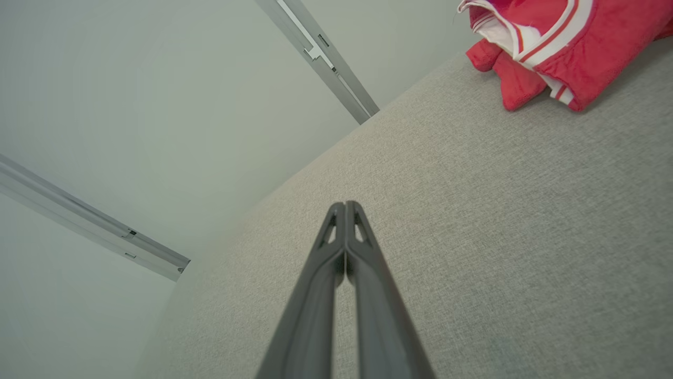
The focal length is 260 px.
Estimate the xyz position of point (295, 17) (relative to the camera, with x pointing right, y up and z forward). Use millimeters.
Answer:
(-98, 415, 620)

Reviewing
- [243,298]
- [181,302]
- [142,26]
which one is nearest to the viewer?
[243,298]

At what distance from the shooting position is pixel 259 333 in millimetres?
286

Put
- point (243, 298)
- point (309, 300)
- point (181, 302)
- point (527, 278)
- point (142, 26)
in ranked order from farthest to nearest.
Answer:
point (142, 26), point (181, 302), point (243, 298), point (527, 278), point (309, 300)

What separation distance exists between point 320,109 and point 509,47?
22.48 inches

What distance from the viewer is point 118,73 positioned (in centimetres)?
67.3

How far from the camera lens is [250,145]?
819 mm

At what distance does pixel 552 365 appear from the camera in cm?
13.2

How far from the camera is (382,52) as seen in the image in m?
0.67

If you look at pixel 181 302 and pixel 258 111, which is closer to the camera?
pixel 181 302

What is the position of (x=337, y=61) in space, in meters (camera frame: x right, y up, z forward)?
(0.003, 0.335, 0.683)

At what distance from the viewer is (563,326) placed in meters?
0.14

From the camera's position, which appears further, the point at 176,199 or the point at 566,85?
the point at 176,199

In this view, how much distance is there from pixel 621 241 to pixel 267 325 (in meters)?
0.30

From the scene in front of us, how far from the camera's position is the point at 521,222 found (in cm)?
17.8

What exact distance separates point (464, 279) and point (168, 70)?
2.699 feet

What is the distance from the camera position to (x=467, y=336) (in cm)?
16.3

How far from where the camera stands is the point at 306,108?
757 millimetres

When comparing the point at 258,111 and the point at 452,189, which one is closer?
the point at 452,189

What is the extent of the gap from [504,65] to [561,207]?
0.17 meters

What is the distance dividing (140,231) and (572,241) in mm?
1299

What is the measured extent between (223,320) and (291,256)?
13.9 centimetres

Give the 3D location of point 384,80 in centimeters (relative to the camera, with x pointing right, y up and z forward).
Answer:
(13.3, 29.7, 71.2)
